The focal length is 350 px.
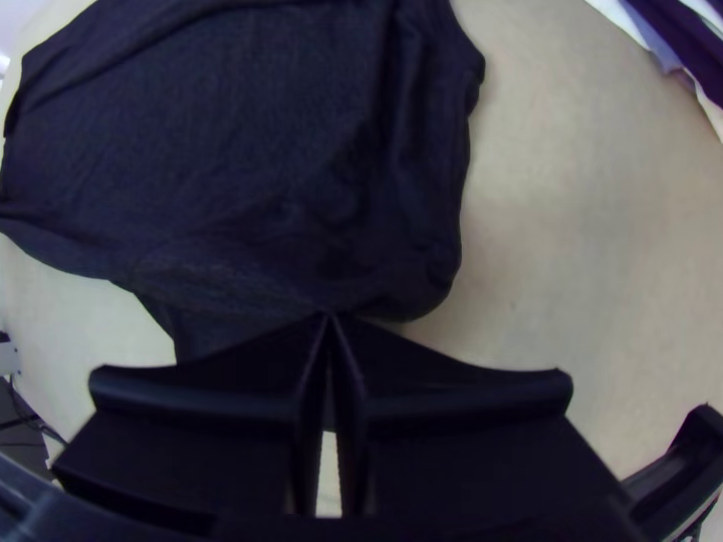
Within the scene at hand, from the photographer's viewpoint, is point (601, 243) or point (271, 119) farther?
point (271, 119)

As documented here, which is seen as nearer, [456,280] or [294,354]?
[294,354]

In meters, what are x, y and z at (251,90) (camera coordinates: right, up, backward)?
(-0.076, 0.126, -0.210)

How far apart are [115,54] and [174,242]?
0.767ft

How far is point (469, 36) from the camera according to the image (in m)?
0.18

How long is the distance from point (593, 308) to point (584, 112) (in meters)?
0.13

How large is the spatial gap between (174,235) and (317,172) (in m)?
0.11

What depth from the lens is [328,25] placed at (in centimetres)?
20.1

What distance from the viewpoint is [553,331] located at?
7.42 inches

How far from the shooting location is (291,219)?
0.21m

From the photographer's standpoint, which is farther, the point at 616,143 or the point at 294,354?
the point at 616,143

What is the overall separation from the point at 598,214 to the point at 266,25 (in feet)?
0.89

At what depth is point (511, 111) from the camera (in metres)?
0.18

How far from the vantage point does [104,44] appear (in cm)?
23.7

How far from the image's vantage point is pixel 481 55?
181 mm

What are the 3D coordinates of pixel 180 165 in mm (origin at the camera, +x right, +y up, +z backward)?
(-136, 77, -224)

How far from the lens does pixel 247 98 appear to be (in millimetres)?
210
